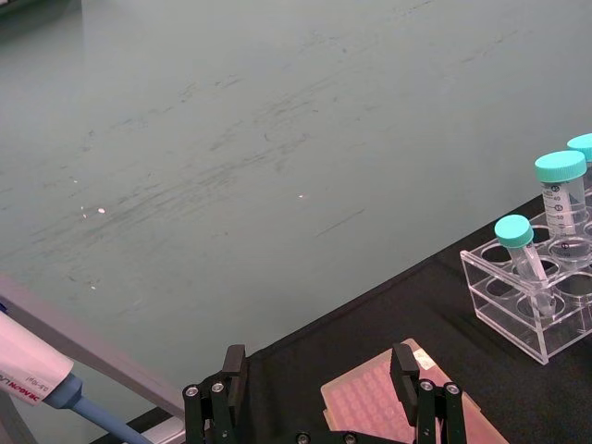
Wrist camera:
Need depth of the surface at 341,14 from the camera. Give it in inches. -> Around 24.9 in.
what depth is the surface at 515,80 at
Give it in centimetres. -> Roughly 75.2 cm.
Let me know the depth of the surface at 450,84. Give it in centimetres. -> 71.7 cm from the camera.
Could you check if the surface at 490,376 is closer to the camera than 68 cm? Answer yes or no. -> yes
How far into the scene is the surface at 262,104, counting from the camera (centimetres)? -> Its depth is about 63.3 cm.
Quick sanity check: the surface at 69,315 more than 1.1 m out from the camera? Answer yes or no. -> no
